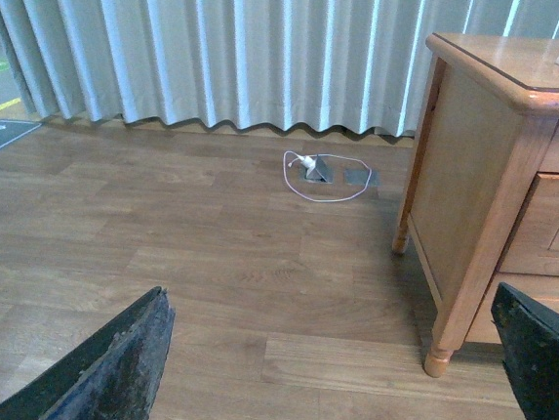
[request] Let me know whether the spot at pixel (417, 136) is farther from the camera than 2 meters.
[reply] no
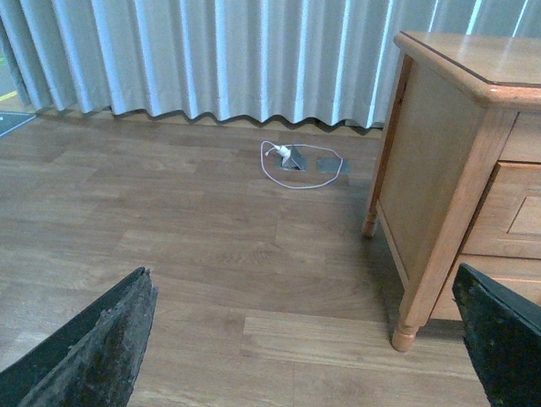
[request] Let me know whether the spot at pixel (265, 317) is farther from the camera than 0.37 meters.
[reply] yes
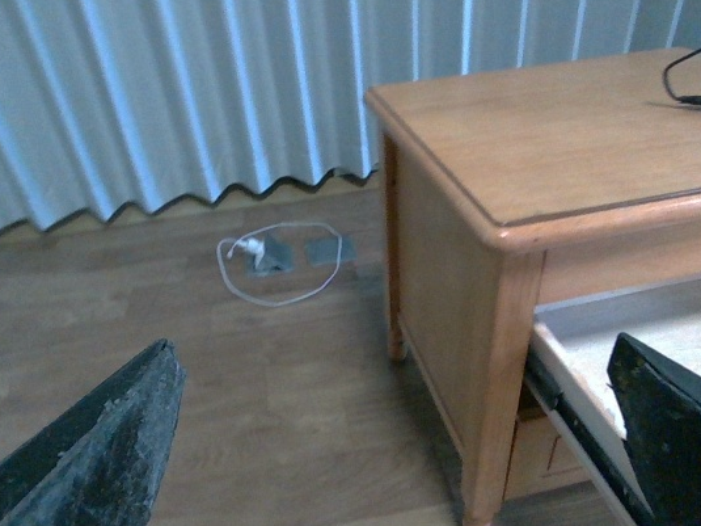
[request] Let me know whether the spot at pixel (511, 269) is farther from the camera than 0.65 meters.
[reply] no
